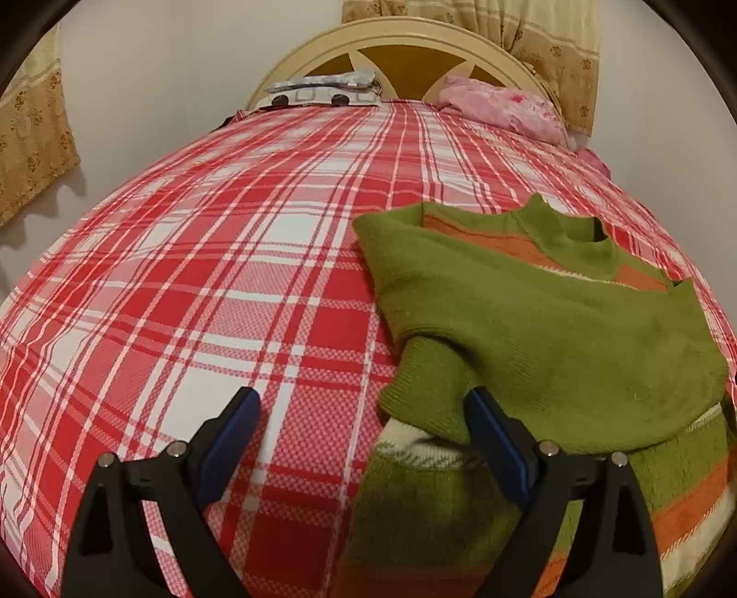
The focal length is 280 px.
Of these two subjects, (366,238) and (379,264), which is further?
(366,238)

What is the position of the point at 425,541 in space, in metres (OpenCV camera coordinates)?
(0.025, 0.088, 0.081)

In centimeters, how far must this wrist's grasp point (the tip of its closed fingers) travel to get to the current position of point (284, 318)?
6.8

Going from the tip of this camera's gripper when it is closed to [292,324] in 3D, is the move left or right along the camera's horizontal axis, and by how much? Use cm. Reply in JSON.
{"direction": "left", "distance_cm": 4.1}

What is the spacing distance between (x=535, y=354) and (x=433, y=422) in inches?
2.41

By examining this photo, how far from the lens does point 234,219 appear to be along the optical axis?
24.6cm

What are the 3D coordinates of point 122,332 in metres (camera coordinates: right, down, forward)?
(-0.179, 0.013, 0.155)

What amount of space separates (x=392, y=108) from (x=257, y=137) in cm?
66.4

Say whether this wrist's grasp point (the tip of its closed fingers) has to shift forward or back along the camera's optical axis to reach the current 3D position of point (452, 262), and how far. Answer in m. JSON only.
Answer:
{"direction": "forward", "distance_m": 0.024}

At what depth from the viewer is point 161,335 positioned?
6.10 inches

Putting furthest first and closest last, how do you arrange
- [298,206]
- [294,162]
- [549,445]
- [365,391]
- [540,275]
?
[294,162] → [298,206] → [540,275] → [365,391] → [549,445]

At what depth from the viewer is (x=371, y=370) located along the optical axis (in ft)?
0.479

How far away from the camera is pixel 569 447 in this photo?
0.092 metres

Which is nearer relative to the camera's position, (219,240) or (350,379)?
(350,379)

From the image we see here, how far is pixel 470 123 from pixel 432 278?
101.9 centimetres

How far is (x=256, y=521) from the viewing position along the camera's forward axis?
0.091 meters

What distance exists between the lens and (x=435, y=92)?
110.7 cm

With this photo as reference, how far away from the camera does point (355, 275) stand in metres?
0.195

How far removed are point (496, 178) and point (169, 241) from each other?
446 millimetres

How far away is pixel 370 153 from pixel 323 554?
47.7cm

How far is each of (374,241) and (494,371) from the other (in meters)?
0.112

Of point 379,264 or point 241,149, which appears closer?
point 379,264

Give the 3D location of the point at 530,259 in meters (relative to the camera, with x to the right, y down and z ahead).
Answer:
(0.148, -0.049, 0.210)

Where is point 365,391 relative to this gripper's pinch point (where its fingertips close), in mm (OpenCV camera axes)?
(2, 3, 7)

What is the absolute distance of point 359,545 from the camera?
8.0 centimetres

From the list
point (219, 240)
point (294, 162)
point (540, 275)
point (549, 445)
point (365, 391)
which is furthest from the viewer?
point (294, 162)

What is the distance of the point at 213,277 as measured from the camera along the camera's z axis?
0.631 ft
